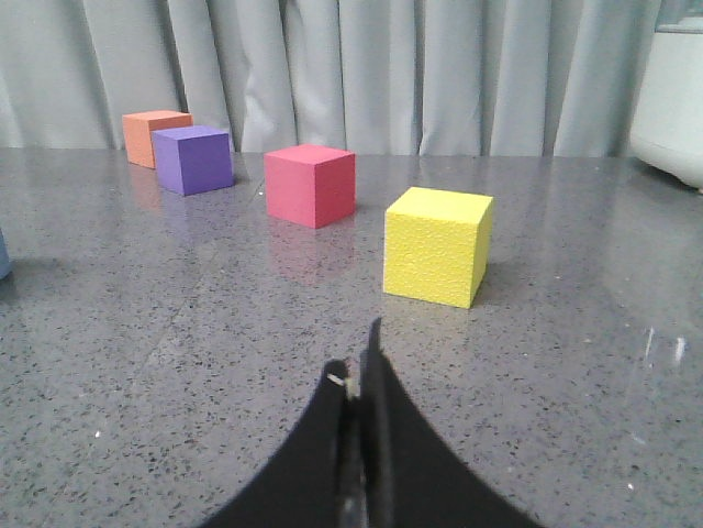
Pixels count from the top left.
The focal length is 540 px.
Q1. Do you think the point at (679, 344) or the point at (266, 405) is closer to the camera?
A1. the point at (266, 405)

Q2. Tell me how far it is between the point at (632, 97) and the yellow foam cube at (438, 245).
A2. 0.549 m

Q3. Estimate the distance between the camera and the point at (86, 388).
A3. 0.274 m

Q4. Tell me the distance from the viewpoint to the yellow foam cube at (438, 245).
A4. 0.344 m

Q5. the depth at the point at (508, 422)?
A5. 0.253 m

